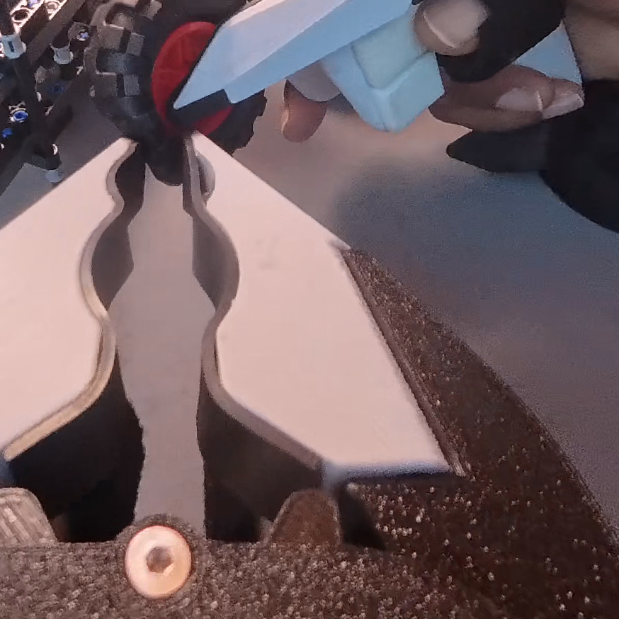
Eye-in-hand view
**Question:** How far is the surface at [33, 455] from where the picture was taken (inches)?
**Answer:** Looks like 2.5 in.

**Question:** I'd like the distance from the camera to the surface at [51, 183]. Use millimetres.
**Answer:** Close to 220 mm.

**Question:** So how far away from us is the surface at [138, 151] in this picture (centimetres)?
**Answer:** Depth: 11.9 cm.

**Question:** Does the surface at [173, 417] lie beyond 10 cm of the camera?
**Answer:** Yes.

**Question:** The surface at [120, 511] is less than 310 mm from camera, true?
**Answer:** Yes.

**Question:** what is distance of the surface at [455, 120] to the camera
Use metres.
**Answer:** Maybe 0.217 m.

